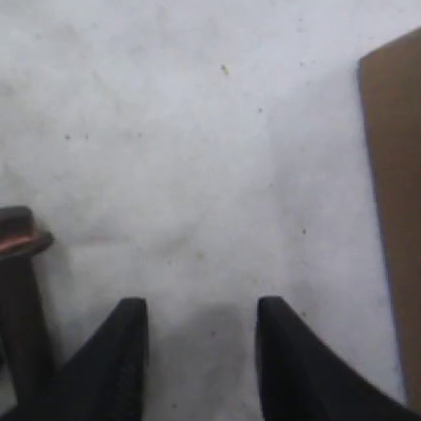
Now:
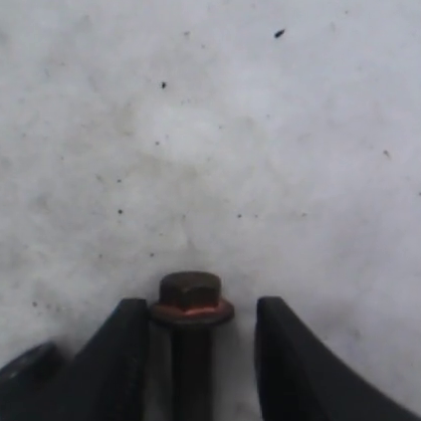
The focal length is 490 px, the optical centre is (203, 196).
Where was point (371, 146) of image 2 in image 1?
[208, 60]
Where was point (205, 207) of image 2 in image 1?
[25, 128]
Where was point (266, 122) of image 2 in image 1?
[91, 31]
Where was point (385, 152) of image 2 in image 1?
[223, 67]
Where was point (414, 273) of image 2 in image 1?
[256, 192]
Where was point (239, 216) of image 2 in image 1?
[67, 138]
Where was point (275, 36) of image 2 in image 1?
out of view
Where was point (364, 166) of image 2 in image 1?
[201, 81]
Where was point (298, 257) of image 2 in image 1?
[136, 180]
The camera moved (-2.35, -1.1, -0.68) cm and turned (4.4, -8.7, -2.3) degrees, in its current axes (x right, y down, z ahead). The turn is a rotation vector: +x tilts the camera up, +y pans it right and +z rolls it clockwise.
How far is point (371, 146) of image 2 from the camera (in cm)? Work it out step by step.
Match in image 1: (208, 60)
Lens distortion: small
Corrected for the turn = (208, 60) rotated by (-4.4, 8.7, 2.3) degrees = (287, 100)
Parallax in x = 287 - 371 = -84 px
Pixels from centre = 287 - 203 = 84 px
Depth = (focal length * move right - pixels from centre * move ahead) / parallax = (490 * (-2.35) - 84 * (-0.68)) / (-84) = (-1151.5 - (-57.12)) / (-84) = -1094.38 / (-84) = 13.0 cm
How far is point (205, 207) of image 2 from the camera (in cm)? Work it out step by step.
Match in image 1: (25, 128)
Lens distortion: small
Corrected for the turn = (25, 128) rotated by (-4.4, 8.7, 2.3) degrees = (108, 163)
Parallax in x = 108 - 205 = -97 px
Pixels from centre = 108 - 203 = -95 px
Depth = (focal length * move right - pixels from centre * move ahead) / parallax = (490 * (-2.35) - (-95) * (-0.68)) / (-97) = (-1151.5 - 64.6) / (-97) = -1216.1 / (-97) = 12.5 cm
